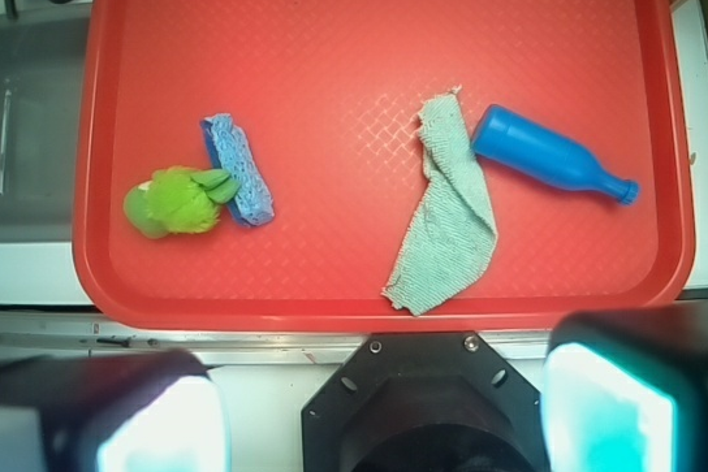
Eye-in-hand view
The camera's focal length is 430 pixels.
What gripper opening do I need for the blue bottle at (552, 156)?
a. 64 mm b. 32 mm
b. 32 mm
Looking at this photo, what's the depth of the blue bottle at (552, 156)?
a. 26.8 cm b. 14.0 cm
a. 26.8 cm
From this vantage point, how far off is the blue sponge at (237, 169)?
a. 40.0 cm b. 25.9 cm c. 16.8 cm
b. 25.9 cm
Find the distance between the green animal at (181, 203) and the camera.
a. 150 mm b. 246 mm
b. 246 mm
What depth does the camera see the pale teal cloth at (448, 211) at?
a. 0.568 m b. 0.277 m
b. 0.277 m
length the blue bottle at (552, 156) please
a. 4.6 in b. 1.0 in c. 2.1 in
a. 4.6 in
